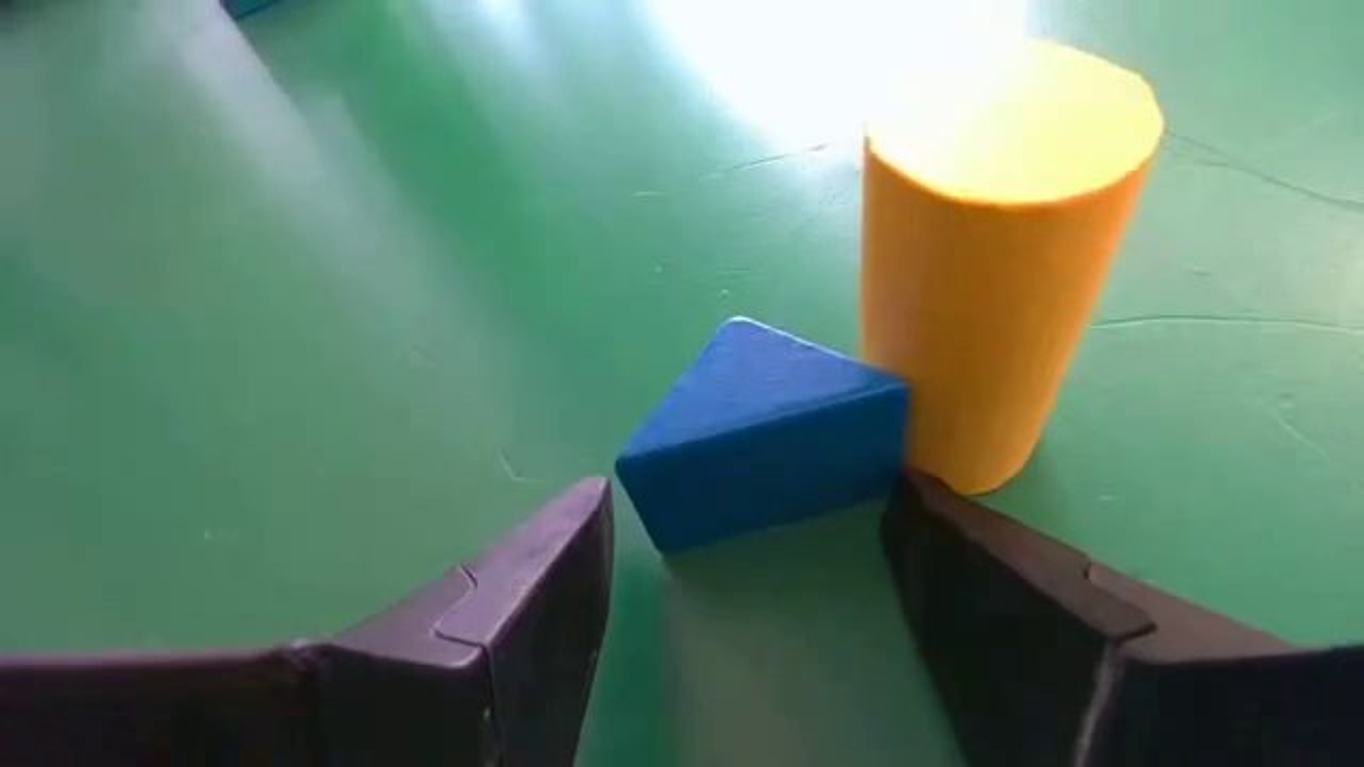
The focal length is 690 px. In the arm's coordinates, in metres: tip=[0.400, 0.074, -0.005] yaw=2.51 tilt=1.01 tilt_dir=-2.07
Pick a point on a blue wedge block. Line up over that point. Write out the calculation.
Blue wedge block: at (757, 435)
Spot straight below the gripper: (762, 500)
Error right in the image ~ 0.001 m
Error up in the image ~ 0.002 m
Image right, in the arm's axes = (cos(yaw), sin(yaw)) = (cos(2.51), sin(2.51)) = (-0.807, 0.590)
Image up, in the arm's axes = (-sin(yaw), cos(yaw)) = (-0.590, -0.807)
Move = error right * image right + error up * image up = 0.001 * (-0.807, 0.590) + 0.002 * (-0.590, -0.807) = (-0.002, -0.001) m
Goal = tip + move = (0.400, 0.074) + (-0.002, -0.001) = (0.398, 0.073) m
Length of the move = sqrt((-0.002)**2 + (-0.001)**2) = 0.002 m
Lined up before moving (within 0.02 m)? 0.002 < 0.02, so yes
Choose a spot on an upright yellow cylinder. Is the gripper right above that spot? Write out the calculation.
Upright yellow cylinder: at (1002, 254)
Spot straight below the gripper: (762, 500)
Error right in the image ~ 0.030 m
Error up in the image ~ 0.003 m
Image right, in the arm's axes = (cos(yaw), sin(yaw)) = (cos(2.51), sin(2.51)) = (-0.807, 0.590)
Image up, in the arm's axes = (-sin(yaw), cos(yaw)) = (-0.590, -0.807)
Move = error right * image right + error up * image up = 0.030 * (-0.807, 0.590) + 0.003 * (-0.590, -0.807) = (-0.026, 0.015) m
Goal = tip + move = (0.400, 0.074) + (-0.026, 0.015) = (0.374, 0.089) m
Length of the move = sqrt((-0.026)**2 + 0.015**2) = 0.030 m
Lined up (within 0.02 m)? 0.030 >= 0.02, so no
